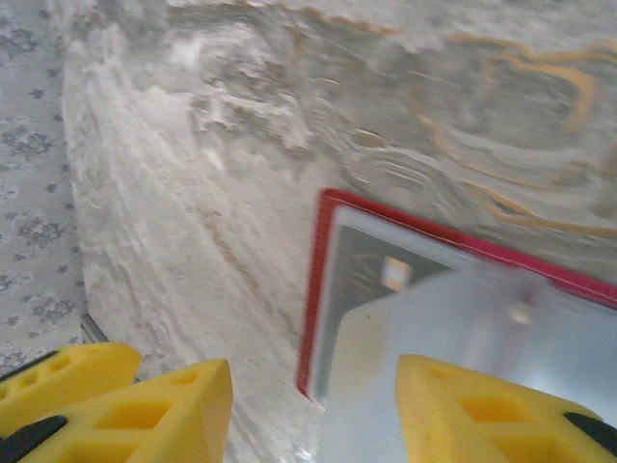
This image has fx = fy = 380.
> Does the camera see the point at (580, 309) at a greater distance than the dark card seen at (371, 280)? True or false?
False.
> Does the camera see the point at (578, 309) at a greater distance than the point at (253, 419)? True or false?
False.
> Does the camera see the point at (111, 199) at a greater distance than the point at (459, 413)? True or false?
True.
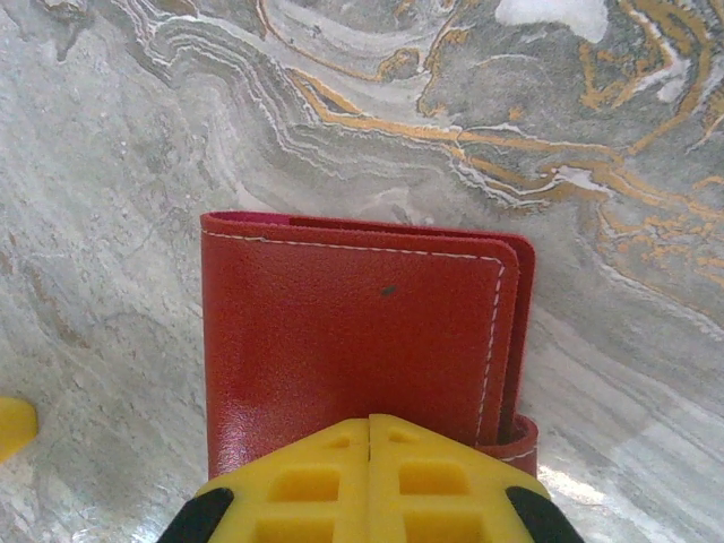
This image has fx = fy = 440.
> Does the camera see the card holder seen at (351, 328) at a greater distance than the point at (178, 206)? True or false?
False.
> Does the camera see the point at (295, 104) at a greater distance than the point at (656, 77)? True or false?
True.
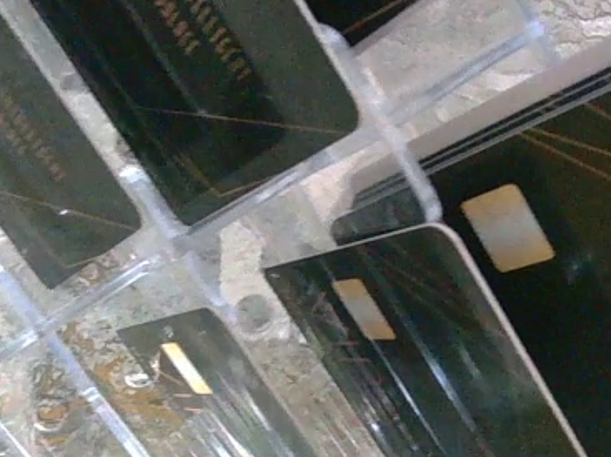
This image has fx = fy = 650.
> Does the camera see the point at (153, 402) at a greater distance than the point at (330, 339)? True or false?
True.
